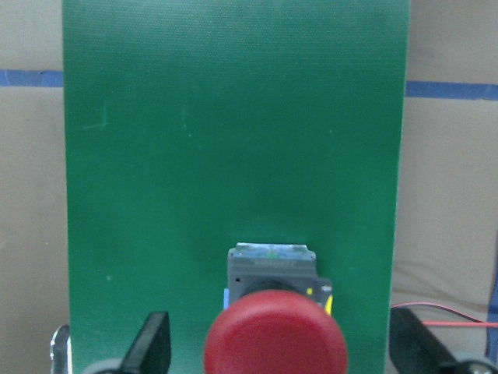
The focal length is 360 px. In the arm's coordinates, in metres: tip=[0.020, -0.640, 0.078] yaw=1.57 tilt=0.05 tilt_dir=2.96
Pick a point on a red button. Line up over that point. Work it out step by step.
Red button: pixel (272, 331)
Going straight down, the gripper lands at: (277, 317)
Gap right in the image ≈ -0.004 m
Gap up in the image ≈ 0.008 m (measured in the arm's xy plane; from this camera angle, the point appears below the landing spot)
Image right, in the arm's axes = (cos(yaw), sin(yaw)) = (cos(1.57), sin(1.57)) = (0.001, 1.000)
Image up, in the arm's axes = (-sin(yaw), cos(yaw)) = (-1.000, 0.001)
Move = gap right · image right + gap up · image up = -0.004 · (0.001, 1.000) + 0.008 · (-1.000, 0.001) = (-0.008, -0.004) m
Target = tip + move = (0.020, -0.640) + (-0.008, -0.004) = (0.012, -0.644) m
Distance to move = √((-0.008)² + (-0.004)²) = 0.009 m
Lined up to begin with (within 0.02 m)? 0.009 < 0.02, so yes
